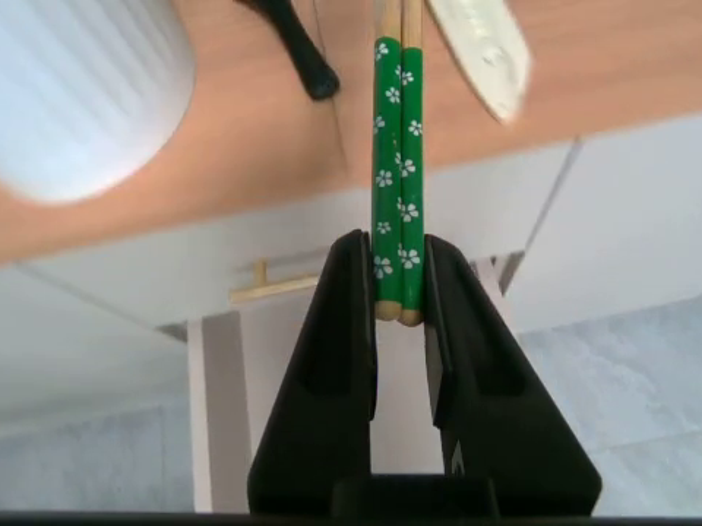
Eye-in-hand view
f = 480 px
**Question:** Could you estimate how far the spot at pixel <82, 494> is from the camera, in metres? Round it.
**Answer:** 0.99 metres

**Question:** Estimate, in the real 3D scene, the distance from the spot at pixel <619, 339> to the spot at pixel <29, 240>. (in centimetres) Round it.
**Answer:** 102 centimetres

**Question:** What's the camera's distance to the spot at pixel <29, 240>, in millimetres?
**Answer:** 319 millimetres

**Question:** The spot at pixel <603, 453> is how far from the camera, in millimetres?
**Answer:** 895 millimetres

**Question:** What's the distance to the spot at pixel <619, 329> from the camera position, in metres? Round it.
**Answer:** 0.98 metres

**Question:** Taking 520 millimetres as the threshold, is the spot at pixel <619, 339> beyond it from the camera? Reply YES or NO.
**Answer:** YES

